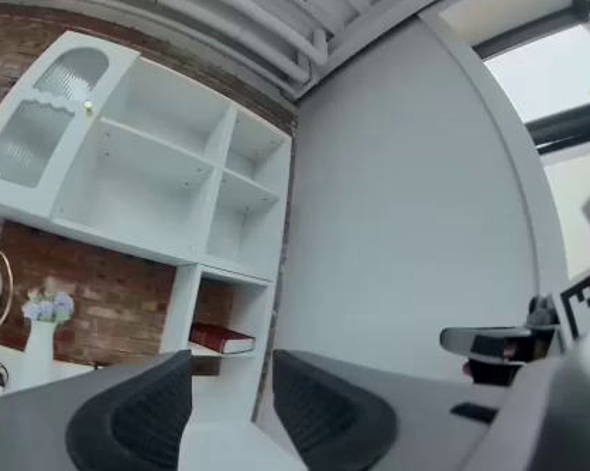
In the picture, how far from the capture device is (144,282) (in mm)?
665

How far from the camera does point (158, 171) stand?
0.652 m

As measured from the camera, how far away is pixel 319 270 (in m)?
1.053

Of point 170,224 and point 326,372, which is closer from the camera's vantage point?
point 326,372

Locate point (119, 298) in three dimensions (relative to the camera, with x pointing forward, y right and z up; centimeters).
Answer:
(58.4, -62.8, -23.3)

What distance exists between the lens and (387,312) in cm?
78.7

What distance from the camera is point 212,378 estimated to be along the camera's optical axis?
725mm

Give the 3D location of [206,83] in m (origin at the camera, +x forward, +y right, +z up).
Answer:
(1.043, -0.461, 0.912)

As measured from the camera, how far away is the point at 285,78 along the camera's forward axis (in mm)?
1277

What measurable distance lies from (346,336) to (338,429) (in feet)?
2.867

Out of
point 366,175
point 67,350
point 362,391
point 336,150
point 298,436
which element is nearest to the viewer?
point 362,391

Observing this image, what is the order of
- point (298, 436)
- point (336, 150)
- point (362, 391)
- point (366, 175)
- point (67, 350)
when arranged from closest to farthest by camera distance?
point (362, 391) → point (298, 436) → point (67, 350) → point (366, 175) → point (336, 150)

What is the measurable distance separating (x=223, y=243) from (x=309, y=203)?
0.567m

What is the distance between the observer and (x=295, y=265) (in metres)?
1.159

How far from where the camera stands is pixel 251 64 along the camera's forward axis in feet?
3.693

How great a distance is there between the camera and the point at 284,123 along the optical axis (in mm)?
1458

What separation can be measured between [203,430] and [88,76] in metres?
1.234

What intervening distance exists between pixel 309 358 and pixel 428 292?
78.4 cm

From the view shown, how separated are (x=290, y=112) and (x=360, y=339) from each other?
1.550 metres

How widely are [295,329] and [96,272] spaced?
0.918 m

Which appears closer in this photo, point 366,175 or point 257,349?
point 257,349

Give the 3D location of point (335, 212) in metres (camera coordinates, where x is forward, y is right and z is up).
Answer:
(1.099, 0.201, 0.116)

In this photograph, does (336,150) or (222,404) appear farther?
(336,150)
